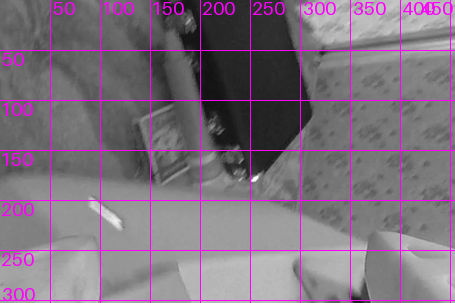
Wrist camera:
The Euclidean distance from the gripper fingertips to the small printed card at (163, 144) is 0.425 metres.
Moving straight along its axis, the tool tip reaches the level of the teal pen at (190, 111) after 0.395 metres.
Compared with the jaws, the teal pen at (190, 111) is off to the left.
